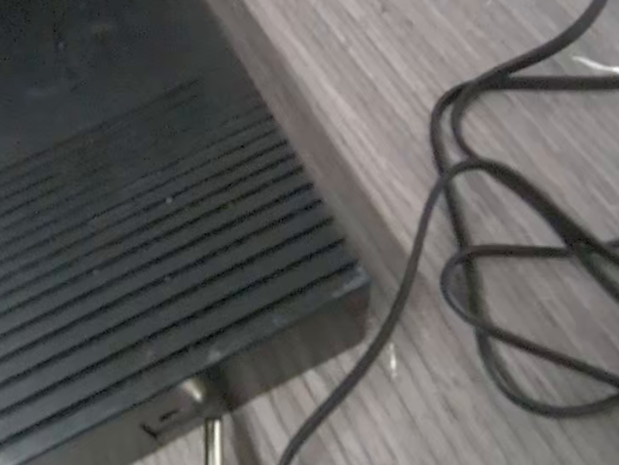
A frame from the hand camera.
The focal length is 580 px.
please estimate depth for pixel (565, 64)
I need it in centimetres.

14.5 centimetres

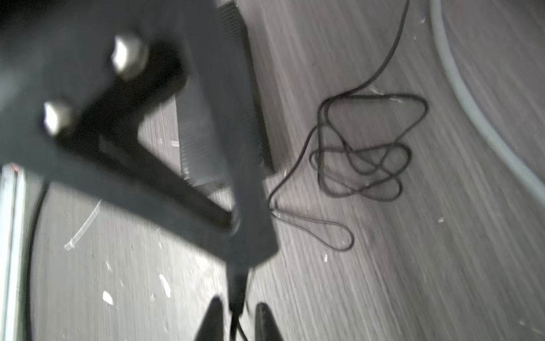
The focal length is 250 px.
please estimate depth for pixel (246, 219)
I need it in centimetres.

7.4 centimetres

